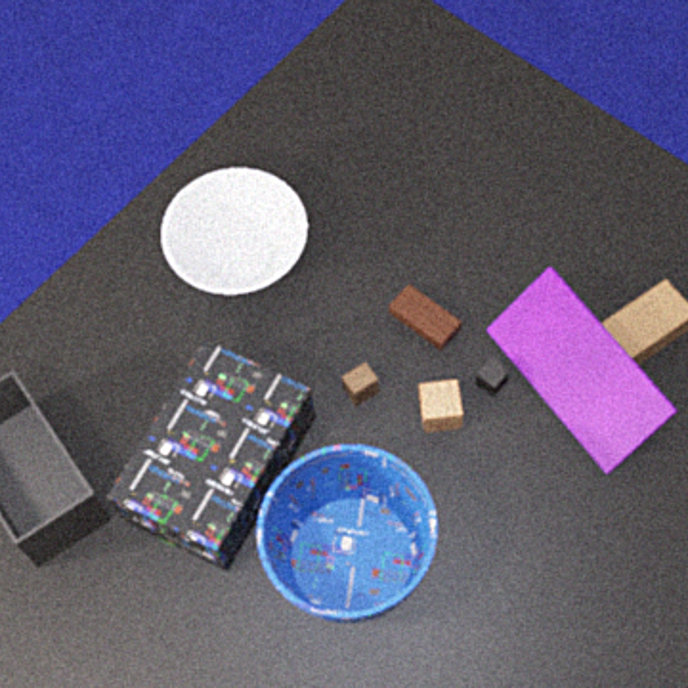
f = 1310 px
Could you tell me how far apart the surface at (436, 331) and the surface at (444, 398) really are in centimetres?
7.7 centimetres
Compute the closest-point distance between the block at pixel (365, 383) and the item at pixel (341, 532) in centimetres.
7.4 centimetres
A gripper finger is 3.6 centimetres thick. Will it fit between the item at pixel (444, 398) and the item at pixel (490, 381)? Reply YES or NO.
NO
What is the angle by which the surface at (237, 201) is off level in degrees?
53°
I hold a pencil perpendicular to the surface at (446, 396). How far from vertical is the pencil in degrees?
0°
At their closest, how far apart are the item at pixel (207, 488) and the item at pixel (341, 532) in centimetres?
1.8 centimetres
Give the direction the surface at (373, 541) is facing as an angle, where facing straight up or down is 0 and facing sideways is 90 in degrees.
0°
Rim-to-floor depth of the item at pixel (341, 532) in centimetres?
7.7 centimetres
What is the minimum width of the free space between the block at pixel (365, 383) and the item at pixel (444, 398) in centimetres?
3.8 centimetres
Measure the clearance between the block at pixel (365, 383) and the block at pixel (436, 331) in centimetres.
6.3 centimetres
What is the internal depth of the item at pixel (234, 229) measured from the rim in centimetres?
4.9 centimetres
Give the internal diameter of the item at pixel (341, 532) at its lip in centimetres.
13.8 centimetres
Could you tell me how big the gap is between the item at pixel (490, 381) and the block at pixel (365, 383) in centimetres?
8.9 centimetres
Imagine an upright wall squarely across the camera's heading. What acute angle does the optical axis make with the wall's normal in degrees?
64°
